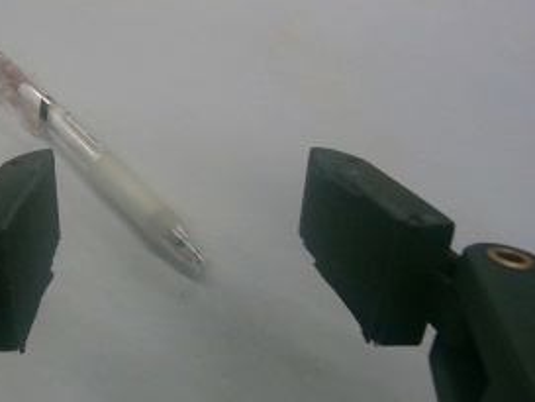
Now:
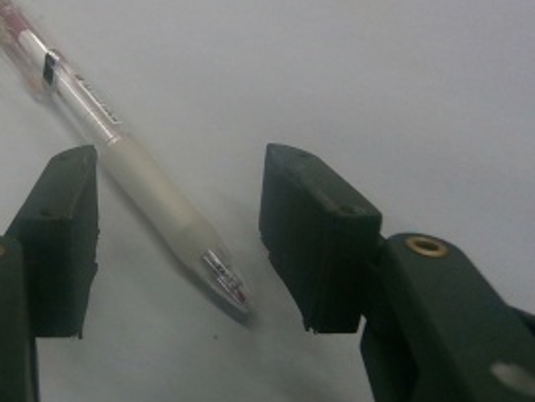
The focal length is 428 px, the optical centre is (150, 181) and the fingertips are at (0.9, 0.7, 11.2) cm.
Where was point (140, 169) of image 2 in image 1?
[118, 177]
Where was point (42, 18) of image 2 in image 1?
[36, 74]
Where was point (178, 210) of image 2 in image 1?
[146, 202]
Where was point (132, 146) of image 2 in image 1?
[110, 159]
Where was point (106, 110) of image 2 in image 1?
[90, 136]
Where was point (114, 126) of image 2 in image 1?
[96, 146]
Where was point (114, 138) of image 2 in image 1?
[96, 155]
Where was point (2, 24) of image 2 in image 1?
[5, 79]
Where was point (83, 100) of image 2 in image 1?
[72, 131]
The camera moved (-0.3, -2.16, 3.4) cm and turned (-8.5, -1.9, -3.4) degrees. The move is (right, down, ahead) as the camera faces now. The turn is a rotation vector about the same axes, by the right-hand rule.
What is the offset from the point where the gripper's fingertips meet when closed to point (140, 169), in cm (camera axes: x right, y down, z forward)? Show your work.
Match in image 1: (118, 177)
Lens distortion: small
Corrected for the turn = (118, 177) rotated by (8.5, 1.9, 3.4) degrees = (134, 112)
Disparity in y = 112 - 169 = -57 px
Pixels from centre = 112 - 181 = -69 px
Depth = (focal length × move down - pixels from centre × move ahead) / disparity = (428 × (-2.16) - (-69) × 3.4) / (-57) = (-924.48 - (-234.6)) / (-57) = -689.88 / (-57) = 12.1 cm
Right of the camera = (x - centre x) × depth / focal length = (140 - 150) × 12.1 / 428 = -0.3 cm
Down from the camera = (y - centre y) × depth / focal length = (169 - 181) × 12.1 / 428 = -0.3 cm
Offset = (right, down, depth) - fingertips = (-0.3, -0.3, 12.1) - (0.9, 0.7, 11.2) = (-1.2, -1.0, 0.9) cm
Is that point where the fingertips would close? maybe
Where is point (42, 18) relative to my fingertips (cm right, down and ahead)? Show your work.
Match in image 1: (36, 74)
Lens distortion: small
Corrected for the turn = (36, 74) rotated by (8.5, 1.9, 3.4) degrees = (54, -2)
Disparity in y = -2 - 18 = -20 px
Pixels from centre = -2 - 181 = -183 px
Depth = (focal length × move down - pixels from centre × move ahead) / disparity = (428 × (-2.16) - (-183) × 3.4) / (-20) = (-924.48 - (-622.2)) / (-20) = -302.28 / (-20) = 15.1 cm
Right of the camera = (x - centre x) × depth / focal length = (42 - 150) × 15.1 / 428 = -3.8 cm
Down from the camera = (y - centre y) × depth / focal length = (18 - 181) × 15.1 / 428 = -5.8 cm
Offset = (right, down, depth) - fingertips = (-3.8, -5.8, 15.1) - (0.9, 0.7, 11.2) = (-4.7, -6.5, 3.9) cm
Is that point where the fingertips would close? no
